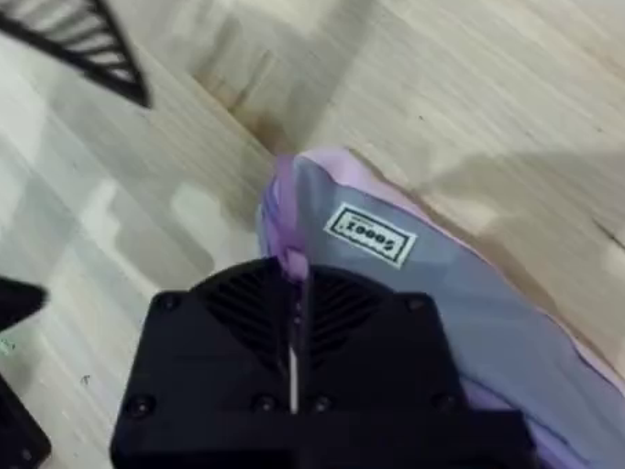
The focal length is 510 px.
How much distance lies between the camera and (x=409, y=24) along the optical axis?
279mm

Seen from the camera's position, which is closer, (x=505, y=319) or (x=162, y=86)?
(x=505, y=319)

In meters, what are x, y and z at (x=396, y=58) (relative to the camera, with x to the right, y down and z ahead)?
(0.047, -0.098, 0.282)

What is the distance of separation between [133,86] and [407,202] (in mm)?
145

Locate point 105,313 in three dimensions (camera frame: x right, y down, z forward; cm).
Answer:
(-15.1, 5.8, 36.1)

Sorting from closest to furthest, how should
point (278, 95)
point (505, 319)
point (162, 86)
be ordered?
point (505, 319)
point (278, 95)
point (162, 86)

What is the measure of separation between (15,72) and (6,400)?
25.6cm

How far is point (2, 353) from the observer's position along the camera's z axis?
397 mm

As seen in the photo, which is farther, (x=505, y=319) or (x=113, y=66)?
(x=505, y=319)

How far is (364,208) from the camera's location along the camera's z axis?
246 mm

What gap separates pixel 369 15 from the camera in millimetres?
285

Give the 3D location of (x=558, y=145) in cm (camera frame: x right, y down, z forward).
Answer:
(12.5, -4.5, 26.2)

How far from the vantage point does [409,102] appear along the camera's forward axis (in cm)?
28.2

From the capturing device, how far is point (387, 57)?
0.284 meters

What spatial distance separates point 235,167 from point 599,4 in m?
0.213

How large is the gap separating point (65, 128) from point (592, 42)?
335 mm

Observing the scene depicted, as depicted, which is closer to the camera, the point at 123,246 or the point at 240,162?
the point at 240,162

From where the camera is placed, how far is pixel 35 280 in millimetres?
380

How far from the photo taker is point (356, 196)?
25.2 centimetres

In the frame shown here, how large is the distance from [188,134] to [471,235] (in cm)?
18.7

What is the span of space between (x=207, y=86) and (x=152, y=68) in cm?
4.5

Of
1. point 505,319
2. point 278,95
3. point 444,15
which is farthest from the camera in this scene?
point 278,95

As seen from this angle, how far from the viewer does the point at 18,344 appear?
15.38 inches
